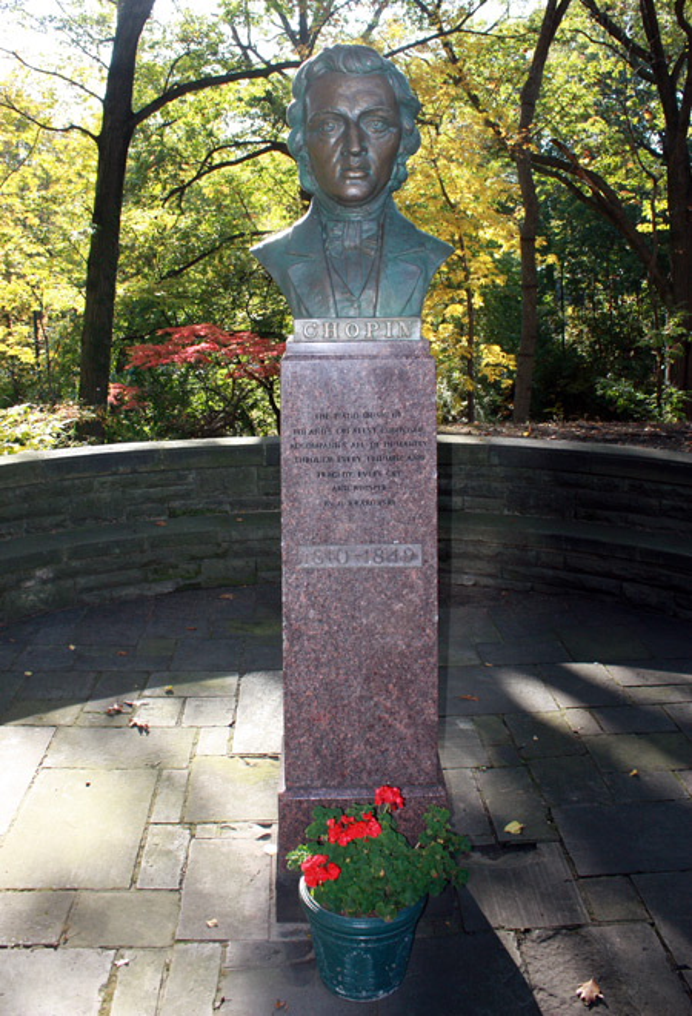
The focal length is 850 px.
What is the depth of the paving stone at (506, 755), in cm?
473.0
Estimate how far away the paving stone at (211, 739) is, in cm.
487.9
